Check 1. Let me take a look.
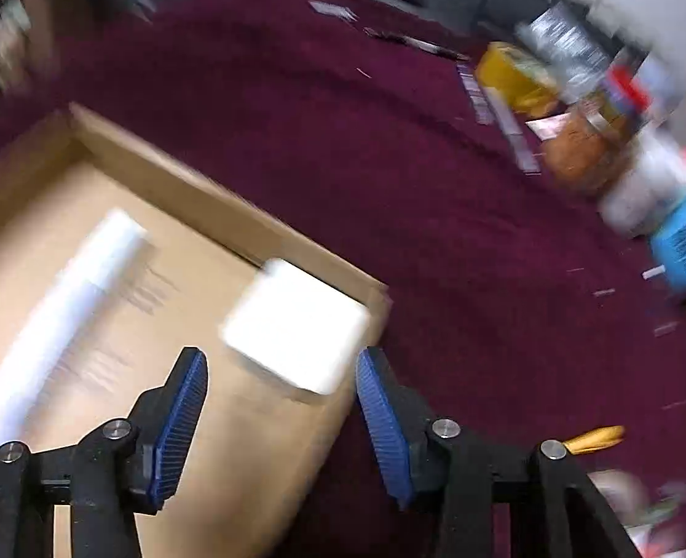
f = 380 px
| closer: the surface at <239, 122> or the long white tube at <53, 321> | The long white tube at <53, 321>. |
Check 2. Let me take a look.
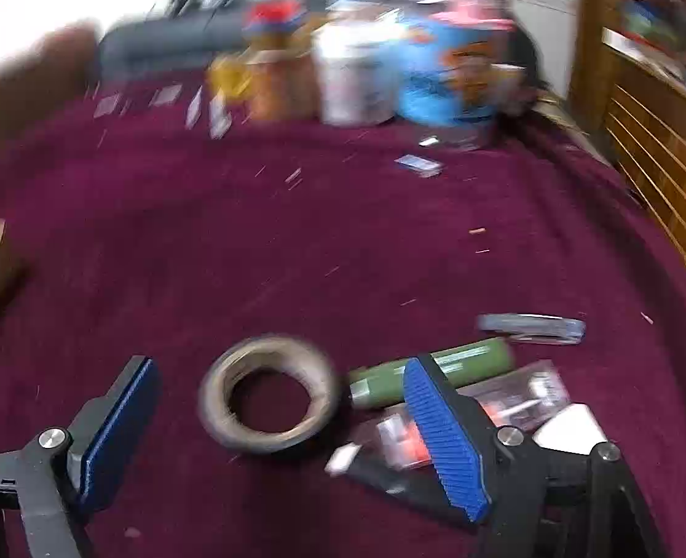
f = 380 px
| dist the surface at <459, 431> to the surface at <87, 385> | 18.4 centimetres. |
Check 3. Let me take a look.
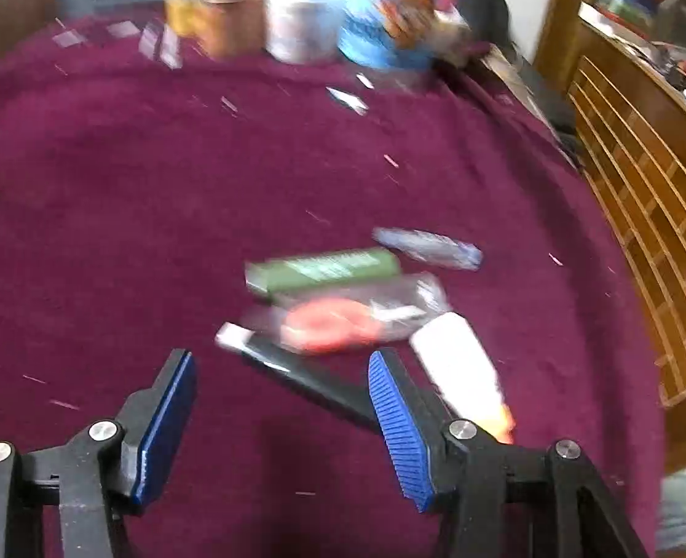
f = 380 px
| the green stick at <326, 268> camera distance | 20.5 centimetres. |
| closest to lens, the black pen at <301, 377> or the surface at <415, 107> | The black pen at <301, 377>. |
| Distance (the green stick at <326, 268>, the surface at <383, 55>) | 25.4 centimetres. |
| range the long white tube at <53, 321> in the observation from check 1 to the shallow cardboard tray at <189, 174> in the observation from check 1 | 10.1 centimetres. |
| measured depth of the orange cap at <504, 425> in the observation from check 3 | 16.1 centimetres. |
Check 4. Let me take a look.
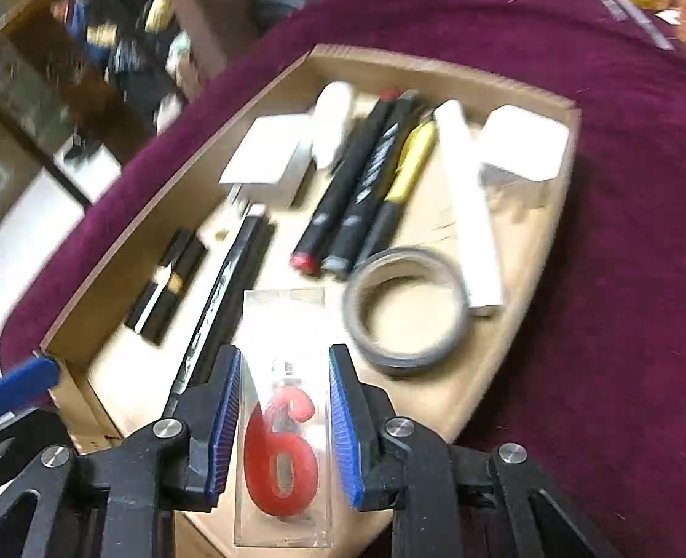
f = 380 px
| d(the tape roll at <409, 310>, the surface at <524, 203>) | 8.7 centimetres. |
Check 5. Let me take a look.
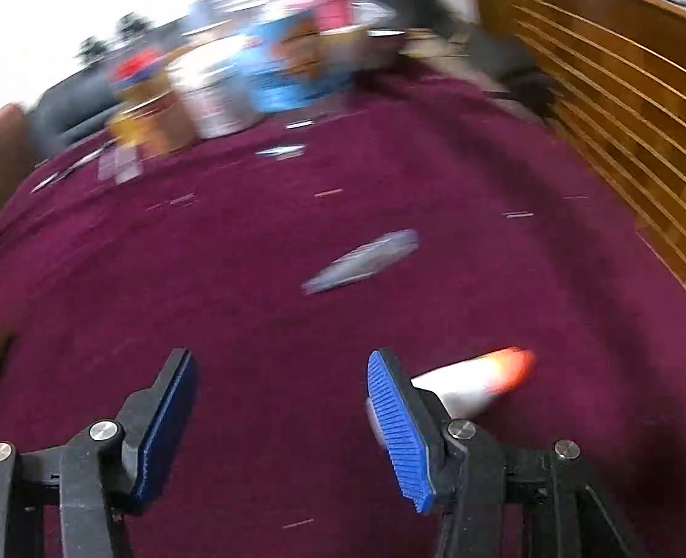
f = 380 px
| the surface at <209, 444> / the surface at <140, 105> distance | 38.8 centimetres. |
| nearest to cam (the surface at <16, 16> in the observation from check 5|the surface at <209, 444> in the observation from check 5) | The surface at <209, 444> in the observation from check 5. |
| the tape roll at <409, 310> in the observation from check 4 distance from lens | 17.8 centimetres. |
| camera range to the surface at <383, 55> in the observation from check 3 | 32.9 centimetres. |
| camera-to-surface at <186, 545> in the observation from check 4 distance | 13.2 centimetres. |
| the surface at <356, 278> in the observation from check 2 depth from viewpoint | 22.8 centimetres. |
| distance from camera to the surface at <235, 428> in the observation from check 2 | 14.2 centimetres. |
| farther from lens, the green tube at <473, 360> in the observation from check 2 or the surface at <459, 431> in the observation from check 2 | The green tube at <473, 360> in the observation from check 2. |
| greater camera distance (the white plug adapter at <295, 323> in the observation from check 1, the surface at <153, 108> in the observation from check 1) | The surface at <153, 108> in the observation from check 1. |
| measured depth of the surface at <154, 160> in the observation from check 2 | 34.1 centimetres. |
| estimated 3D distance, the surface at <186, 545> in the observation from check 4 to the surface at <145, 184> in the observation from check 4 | 26.9 centimetres. |
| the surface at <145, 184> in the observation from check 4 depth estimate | 27.9 centimetres. |
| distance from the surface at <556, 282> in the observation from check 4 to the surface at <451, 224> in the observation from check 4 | 6.3 centimetres. |
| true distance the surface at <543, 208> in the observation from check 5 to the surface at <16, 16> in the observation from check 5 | 213.2 centimetres. |
